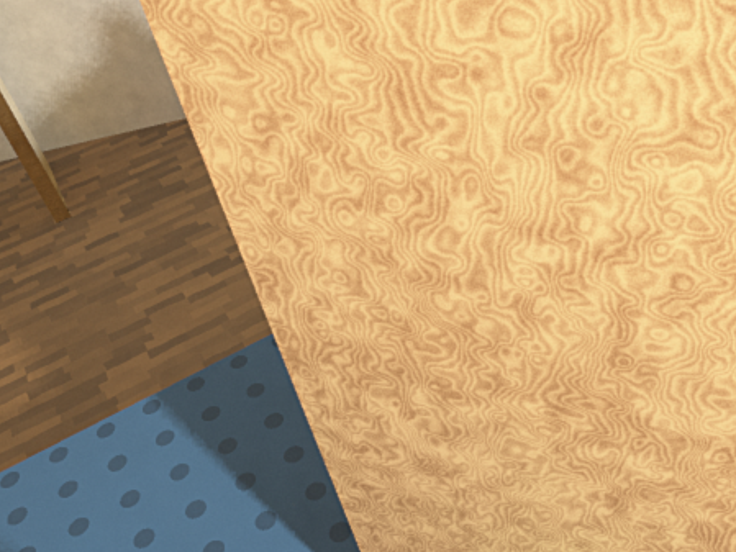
Query: Of the spot at column 372, row 338 and the spot at column 349, row 203, which has the smaller depth?
Result: The spot at column 349, row 203.
Query: Could you estimate how much farther the spot at column 295, row 375 is from the camera than the spot at column 582, row 241?
Result: About 12.8 centimetres.
Query: Could you work out the distance between the spot at column 576, row 53 and the spot at column 295, row 375?
Result: About 24.4 centimetres.
Query: Depth to the spot at column 120, row 551, please.
Result: About 74.5 centimetres.
